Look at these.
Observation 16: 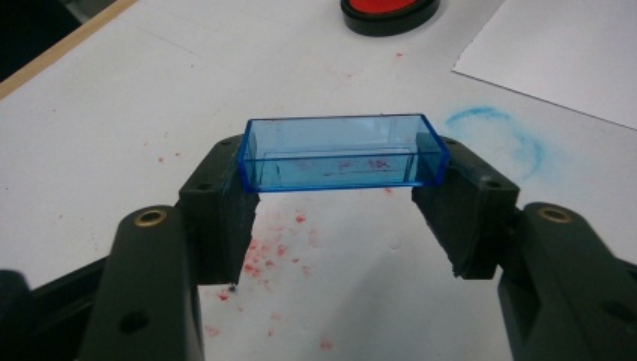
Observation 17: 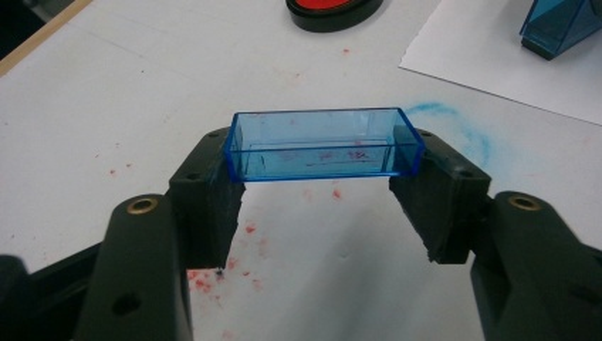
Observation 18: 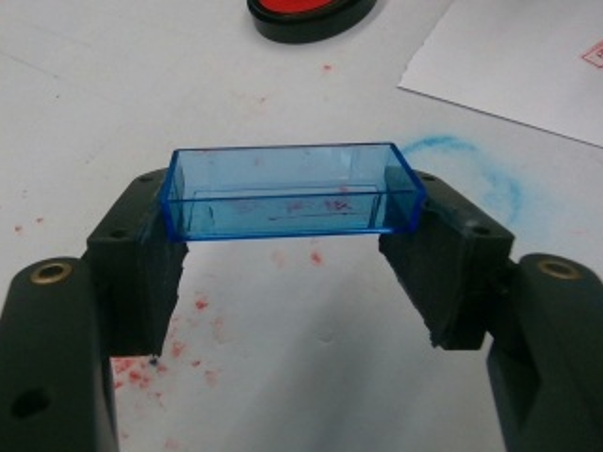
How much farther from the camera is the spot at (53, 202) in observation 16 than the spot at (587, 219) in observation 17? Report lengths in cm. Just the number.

9.8

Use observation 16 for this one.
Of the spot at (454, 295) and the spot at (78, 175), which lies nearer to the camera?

spot at (454, 295)

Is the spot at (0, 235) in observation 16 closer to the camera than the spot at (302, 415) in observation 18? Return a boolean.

false

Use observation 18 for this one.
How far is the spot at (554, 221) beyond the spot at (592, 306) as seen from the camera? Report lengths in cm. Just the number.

7.5

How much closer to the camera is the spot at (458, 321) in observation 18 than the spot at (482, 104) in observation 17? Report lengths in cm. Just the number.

7.4

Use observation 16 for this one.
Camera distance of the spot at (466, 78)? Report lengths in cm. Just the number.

18.4

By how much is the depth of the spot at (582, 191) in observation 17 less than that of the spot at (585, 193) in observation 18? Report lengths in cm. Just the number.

2.2

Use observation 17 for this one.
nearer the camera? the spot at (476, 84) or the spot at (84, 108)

spot at (476, 84)

